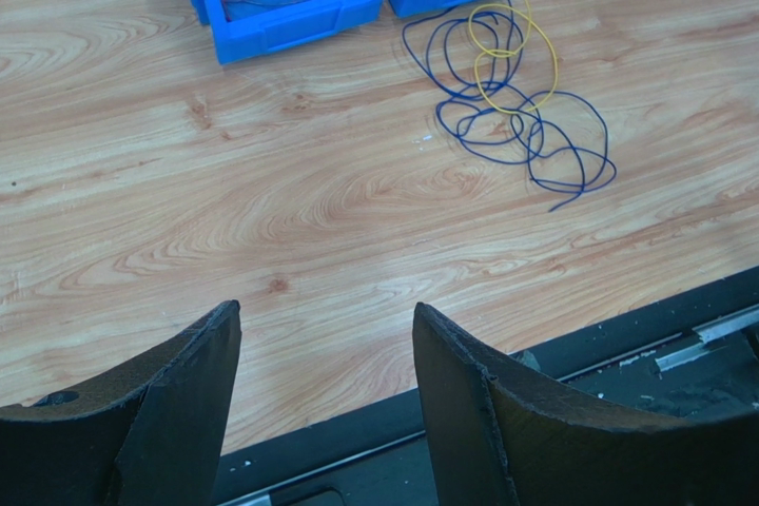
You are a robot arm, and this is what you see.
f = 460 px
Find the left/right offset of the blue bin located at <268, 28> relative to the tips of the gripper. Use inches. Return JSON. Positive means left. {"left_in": 2.1}
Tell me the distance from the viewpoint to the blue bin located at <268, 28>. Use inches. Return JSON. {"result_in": 14.8}
